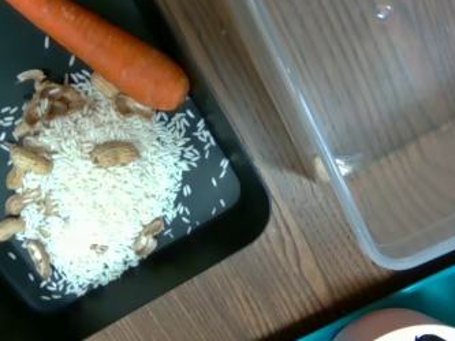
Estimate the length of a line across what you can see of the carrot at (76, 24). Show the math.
Actual span ~ 2.2 cm
Edges: (64, 46), (86, 9)
Span in the image = sqrt((86 - 64)**2 + (46 - 9)**2) = 43 px
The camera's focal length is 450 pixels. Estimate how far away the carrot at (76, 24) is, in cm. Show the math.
Distance from the camera = focal length * actual span / span in the image = 450 * 2.2 / 43 = 23.0 cm
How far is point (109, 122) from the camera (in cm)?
26.2
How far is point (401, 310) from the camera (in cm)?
31.2
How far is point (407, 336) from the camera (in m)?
0.282
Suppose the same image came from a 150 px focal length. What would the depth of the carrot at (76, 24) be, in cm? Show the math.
Distance from the camera = focal length * actual span / span in the image = 150 * 2.2 / 43 = 7.7 cm
